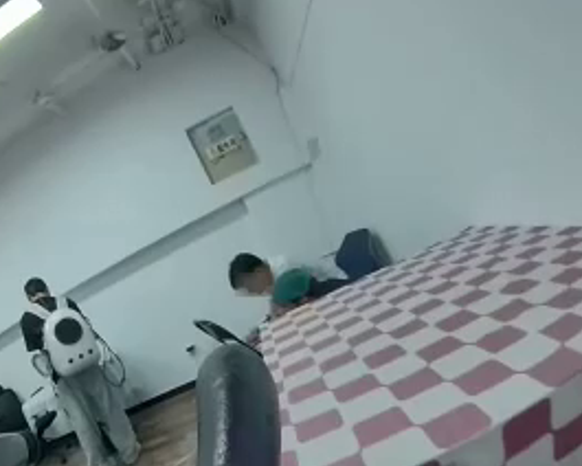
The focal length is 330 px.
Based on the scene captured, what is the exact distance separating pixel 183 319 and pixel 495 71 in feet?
9.458

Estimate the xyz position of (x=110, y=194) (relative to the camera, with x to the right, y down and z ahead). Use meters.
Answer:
(-1.618, -0.416, 2.809)

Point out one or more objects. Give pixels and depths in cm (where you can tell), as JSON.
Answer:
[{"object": "eggplant", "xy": [238, 416]}, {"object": "table", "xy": [519, 346], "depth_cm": 48.6}]

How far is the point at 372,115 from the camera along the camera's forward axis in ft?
5.972

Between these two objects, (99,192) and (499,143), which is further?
(99,192)

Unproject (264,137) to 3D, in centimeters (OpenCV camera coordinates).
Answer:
(-21.8, -85.3, 300.0)

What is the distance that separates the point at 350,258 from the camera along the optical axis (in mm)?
2558

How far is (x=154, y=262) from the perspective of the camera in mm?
2910

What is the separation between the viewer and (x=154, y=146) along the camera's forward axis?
9.445ft

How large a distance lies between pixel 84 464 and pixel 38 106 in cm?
328.6

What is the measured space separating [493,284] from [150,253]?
279.1cm

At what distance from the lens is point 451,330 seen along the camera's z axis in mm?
640

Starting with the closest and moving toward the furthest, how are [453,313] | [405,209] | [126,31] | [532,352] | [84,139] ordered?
1. [532,352]
2. [453,313]
3. [405,209]
4. [126,31]
5. [84,139]

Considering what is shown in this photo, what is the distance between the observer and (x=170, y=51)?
2.914 metres

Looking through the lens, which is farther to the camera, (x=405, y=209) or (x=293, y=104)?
(x=293, y=104)

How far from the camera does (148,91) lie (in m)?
2.881

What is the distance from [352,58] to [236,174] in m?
1.536

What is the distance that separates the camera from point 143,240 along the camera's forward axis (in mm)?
2843
